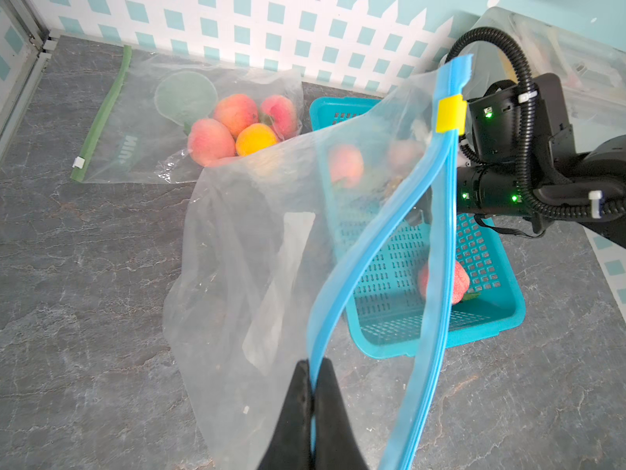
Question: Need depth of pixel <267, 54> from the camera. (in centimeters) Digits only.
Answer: 53.5

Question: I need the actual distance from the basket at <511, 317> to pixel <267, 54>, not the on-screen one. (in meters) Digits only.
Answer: 0.605

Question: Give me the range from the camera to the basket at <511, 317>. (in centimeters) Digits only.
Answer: 35.2

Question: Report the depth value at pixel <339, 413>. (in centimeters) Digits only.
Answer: 7.1

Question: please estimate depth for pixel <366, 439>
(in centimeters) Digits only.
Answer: 35.5

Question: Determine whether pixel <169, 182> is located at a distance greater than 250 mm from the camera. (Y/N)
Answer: Y

